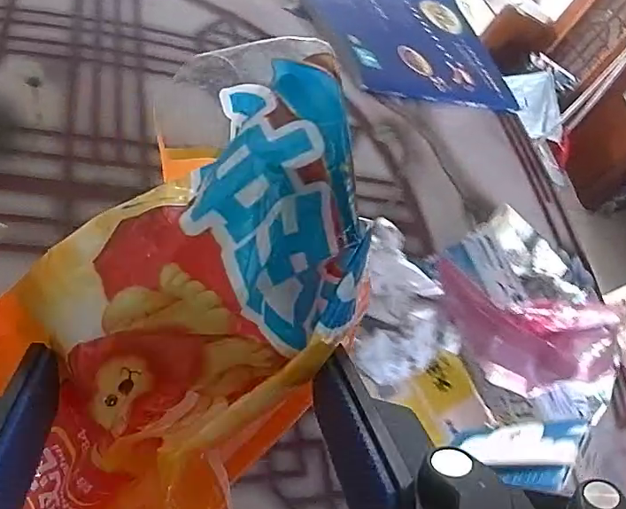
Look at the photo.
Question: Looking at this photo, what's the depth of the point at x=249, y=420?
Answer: Estimated at 9.7 cm.

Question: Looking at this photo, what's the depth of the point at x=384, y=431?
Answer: Estimated at 8.9 cm.

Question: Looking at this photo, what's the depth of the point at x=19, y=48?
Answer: Estimated at 28.1 cm.

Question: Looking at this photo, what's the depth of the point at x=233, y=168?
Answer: Estimated at 8.7 cm.

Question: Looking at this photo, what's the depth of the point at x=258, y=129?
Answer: Estimated at 8.8 cm.

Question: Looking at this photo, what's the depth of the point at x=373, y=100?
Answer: Estimated at 43.2 cm.

